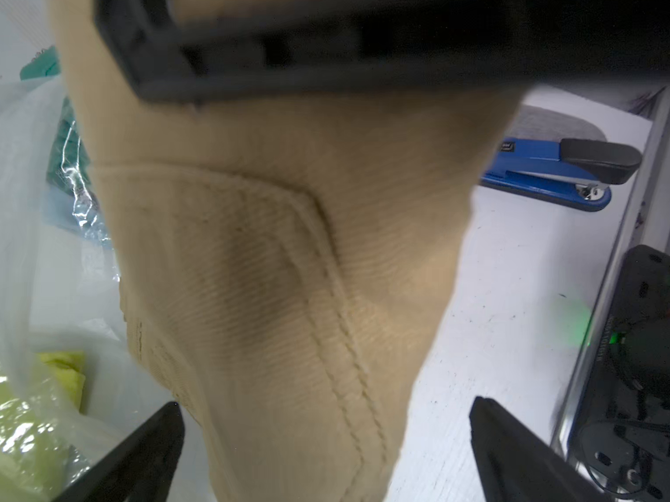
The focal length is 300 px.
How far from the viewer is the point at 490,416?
86 millimetres

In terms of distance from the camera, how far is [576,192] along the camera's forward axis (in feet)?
1.033

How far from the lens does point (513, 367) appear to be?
26.9cm

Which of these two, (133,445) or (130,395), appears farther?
(130,395)

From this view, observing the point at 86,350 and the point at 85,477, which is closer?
the point at 85,477

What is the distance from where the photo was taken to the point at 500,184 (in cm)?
32.7

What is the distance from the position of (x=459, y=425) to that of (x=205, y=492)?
0.721ft

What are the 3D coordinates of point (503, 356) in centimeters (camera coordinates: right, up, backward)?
(15.3, -9.0, -27.3)

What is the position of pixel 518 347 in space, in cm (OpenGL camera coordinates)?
(16.9, -8.3, -27.5)

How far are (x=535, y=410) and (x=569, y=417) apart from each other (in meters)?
0.026

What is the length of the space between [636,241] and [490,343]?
0.188 metres

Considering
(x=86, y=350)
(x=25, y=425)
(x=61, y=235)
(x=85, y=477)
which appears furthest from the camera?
(x=61, y=235)

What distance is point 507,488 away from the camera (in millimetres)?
81

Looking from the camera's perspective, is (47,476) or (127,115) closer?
(127,115)

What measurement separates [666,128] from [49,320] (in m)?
0.722

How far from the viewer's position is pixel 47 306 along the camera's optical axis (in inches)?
12.36

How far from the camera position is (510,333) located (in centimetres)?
28.0

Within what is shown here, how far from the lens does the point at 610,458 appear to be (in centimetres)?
23.5

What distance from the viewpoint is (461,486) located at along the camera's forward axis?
24.0cm

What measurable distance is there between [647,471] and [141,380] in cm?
42.7

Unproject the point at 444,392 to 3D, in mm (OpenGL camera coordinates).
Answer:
(97, -117, -265)

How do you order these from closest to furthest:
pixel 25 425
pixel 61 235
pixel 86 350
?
pixel 25 425, pixel 86 350, pixel 61 235

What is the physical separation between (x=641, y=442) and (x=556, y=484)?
27.4 centimetres
